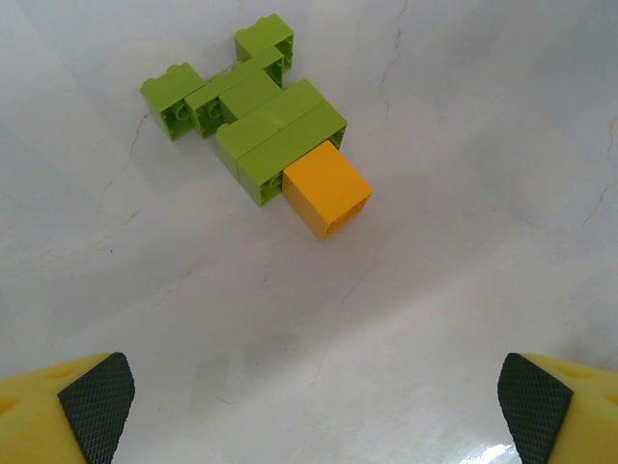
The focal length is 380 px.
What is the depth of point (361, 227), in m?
0.229
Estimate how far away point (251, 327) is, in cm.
20.5
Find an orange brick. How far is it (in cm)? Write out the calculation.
Position in the image: (326, 187)
Edge pixels: (295, 211), (352, 166)
Apparent size = sqrt((352 - 295)^2 + (211 - 166)^2) = 73 px
True size: about 4.2 cm
Depth = focal length * true size / apparent size = 380 * 4.2 / 73 = 21.9 cm
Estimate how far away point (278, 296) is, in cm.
21.2
